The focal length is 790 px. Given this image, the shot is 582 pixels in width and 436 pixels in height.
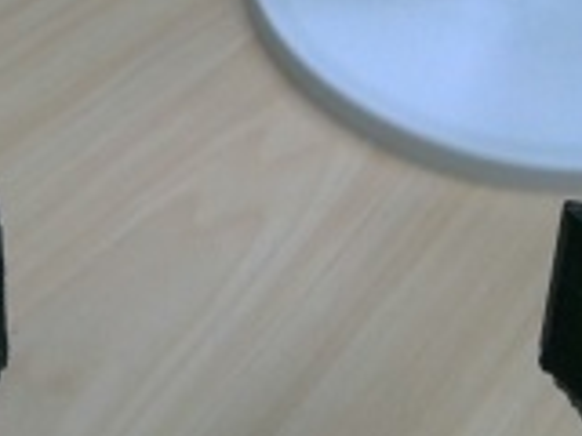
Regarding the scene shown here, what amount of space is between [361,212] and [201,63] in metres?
0.086

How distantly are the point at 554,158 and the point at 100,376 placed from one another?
0.164m

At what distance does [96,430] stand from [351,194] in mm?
113

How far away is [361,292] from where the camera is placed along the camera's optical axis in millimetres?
244

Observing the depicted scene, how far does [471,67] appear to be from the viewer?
296 millimetres

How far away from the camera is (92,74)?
0.285 m

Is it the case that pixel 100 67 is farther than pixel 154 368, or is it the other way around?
pixel 100 67

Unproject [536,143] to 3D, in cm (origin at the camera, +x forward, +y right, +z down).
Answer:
(27.6, 8.2, -2.5)

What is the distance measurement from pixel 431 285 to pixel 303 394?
5.5 cm

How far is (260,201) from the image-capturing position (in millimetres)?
260

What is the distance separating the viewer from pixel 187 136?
273mm

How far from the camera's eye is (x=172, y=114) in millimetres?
278

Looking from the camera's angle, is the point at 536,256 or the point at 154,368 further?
the point at 536,256

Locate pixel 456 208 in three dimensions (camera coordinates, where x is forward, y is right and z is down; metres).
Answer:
(0.269, 0.054, -0.003)

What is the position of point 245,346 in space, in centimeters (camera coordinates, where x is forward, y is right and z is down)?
(22.9, -1.4, 3.7)

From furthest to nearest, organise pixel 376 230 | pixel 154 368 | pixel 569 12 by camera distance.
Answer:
pixel 569 12 > pixel 376 230 > pixel 154 368

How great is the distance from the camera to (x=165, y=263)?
0.792 ft

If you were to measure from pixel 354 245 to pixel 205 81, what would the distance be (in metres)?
0.086

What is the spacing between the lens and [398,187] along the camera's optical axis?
27.1 centimetres

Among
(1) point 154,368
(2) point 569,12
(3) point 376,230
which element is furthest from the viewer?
(2) point 569,12

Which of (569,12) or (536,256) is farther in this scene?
(569,12)

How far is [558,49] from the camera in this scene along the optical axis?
0.308 meters

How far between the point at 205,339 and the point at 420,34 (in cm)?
14.9
